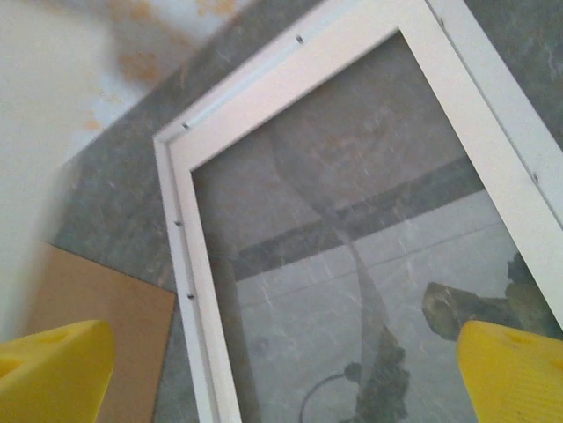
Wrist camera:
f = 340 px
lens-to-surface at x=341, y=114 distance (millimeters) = 317
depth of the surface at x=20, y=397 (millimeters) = 63
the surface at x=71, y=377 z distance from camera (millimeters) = 77
